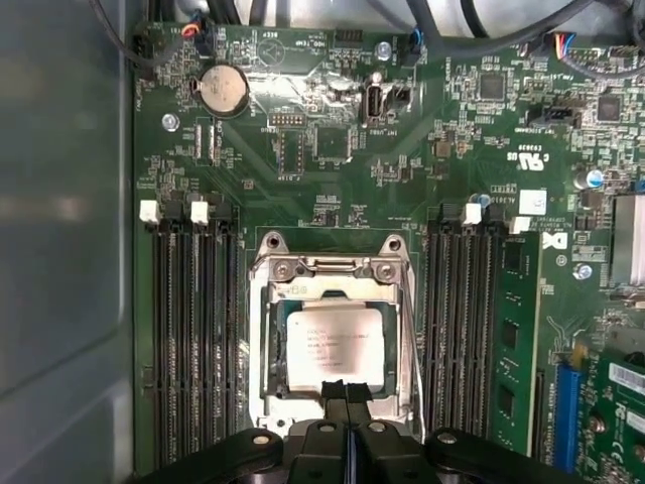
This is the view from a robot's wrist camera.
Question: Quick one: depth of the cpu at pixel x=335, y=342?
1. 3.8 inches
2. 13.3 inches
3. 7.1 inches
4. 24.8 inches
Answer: 3.

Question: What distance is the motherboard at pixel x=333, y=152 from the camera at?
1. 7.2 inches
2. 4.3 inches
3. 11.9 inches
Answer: 1.

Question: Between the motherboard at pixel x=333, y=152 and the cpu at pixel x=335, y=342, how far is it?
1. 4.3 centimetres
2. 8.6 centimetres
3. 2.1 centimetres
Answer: 2.

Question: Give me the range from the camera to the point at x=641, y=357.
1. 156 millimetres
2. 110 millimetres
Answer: 1.

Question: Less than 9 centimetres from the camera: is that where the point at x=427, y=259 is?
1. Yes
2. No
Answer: 2.

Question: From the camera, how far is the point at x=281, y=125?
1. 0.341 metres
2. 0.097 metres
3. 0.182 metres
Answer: 3.

